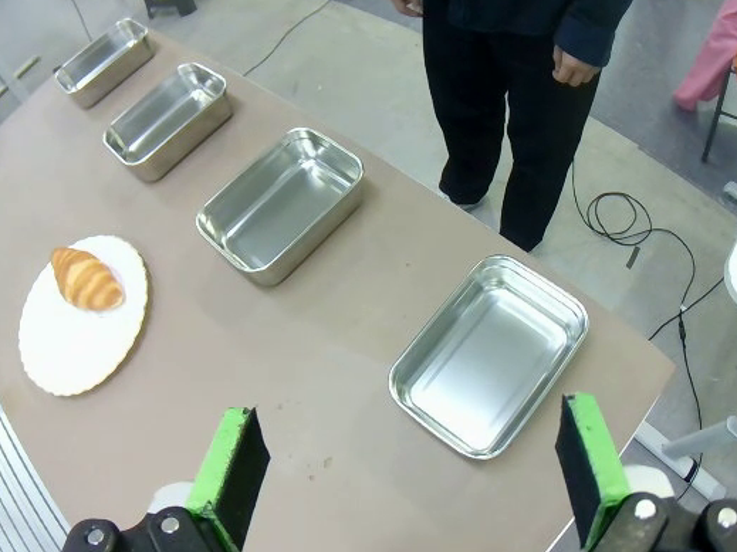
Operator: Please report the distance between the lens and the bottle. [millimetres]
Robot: can't see any bottle
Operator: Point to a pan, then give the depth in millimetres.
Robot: column 490, row 356, 513 millimeters
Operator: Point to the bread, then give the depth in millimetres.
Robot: column 88, row 278, 591 millimeters
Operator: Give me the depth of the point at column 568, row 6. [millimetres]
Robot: 689
